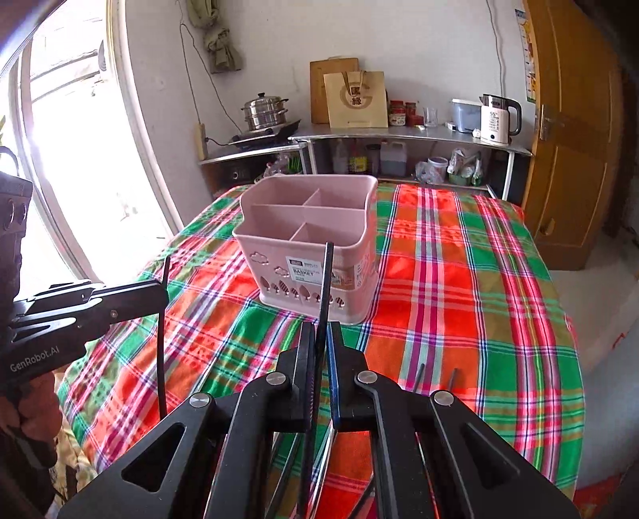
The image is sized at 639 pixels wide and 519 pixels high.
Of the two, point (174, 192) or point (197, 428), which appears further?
point (174, 192)

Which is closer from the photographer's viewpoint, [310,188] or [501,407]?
[501,407]

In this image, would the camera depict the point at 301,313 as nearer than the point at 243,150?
Yes

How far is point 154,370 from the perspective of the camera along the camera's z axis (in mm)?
253

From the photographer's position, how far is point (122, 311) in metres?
0.103

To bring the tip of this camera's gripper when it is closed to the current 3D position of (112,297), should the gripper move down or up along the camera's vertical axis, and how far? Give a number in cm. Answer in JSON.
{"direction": "up", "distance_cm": 2.0}

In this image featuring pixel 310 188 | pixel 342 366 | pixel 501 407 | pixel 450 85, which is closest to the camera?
pixel 342 366

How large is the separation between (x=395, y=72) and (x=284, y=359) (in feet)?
5.199

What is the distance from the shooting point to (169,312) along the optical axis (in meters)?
0.330

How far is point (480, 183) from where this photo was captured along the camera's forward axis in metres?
1.174

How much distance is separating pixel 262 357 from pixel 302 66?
1.651 meters

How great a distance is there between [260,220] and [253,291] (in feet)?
0.347

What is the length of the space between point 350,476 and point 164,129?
156.5 centimetres

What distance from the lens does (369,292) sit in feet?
0.946

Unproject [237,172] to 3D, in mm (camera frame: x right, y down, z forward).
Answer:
(-519, -615, 1441)

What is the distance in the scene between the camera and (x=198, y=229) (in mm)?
516

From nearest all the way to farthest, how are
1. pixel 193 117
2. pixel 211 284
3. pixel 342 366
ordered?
1. pixel 342 366
2. pixel 211 284
3. pixel 193 117

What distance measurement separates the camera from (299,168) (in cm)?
123.2

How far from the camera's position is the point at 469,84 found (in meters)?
0.915

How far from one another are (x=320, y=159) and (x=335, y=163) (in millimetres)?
206

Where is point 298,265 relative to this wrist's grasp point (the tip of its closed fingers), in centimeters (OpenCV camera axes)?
(-2.1, -3.9, 12.0)

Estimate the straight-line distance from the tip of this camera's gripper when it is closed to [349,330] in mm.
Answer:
148

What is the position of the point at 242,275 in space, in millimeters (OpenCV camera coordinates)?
(-117, 11, 368)

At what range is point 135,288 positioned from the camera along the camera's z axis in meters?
0.113

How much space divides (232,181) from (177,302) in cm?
134.7

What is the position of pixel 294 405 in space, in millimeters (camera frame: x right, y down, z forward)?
(-8, 44, 70)

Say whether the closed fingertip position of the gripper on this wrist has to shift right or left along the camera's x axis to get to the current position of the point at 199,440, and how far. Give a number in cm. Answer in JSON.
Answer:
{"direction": "left", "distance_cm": 3.4}
